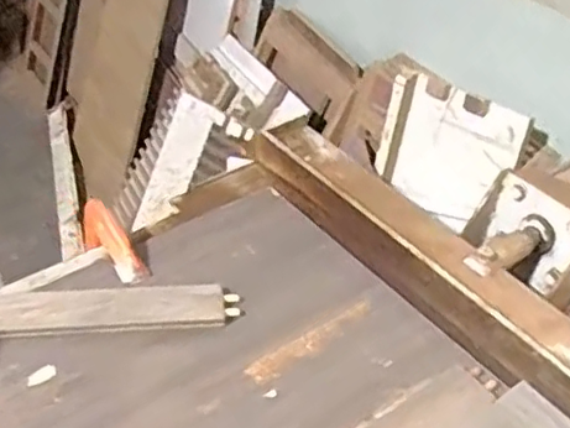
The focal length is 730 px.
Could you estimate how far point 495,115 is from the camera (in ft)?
3.788

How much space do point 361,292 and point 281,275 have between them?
93 mm

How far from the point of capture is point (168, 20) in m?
1.858

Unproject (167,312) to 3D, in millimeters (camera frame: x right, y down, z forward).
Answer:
(-125, 105, 778)

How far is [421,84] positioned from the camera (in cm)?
123.8

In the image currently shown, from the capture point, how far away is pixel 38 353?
732mm

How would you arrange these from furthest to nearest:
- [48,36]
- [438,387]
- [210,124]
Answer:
[48,36] > [210,124] > [438,387]

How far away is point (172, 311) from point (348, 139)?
0.760 m

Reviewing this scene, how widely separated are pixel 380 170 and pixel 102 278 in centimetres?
66.6

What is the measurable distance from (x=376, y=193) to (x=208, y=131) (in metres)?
0.699

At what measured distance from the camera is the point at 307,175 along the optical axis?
94.2cm

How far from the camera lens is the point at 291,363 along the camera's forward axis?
756 millimetres

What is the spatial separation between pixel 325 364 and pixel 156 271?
0.759 ft

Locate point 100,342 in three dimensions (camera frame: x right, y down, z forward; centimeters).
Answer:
(-19.0, 13.2, 75.0)

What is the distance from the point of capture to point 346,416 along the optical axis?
0.705 m

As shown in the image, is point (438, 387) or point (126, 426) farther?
point (438, 387)

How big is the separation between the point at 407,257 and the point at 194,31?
1.046 meters

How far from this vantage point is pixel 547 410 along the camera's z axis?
2.346 feet

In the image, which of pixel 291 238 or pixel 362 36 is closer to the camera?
pixel 291 238

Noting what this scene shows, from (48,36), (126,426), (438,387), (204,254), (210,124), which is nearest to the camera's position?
(126,426)

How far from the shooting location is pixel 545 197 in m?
0.917

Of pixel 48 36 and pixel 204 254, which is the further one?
pixel 48 36

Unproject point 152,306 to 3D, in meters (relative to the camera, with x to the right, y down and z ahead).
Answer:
(-0.142, 0.099, 0.784)
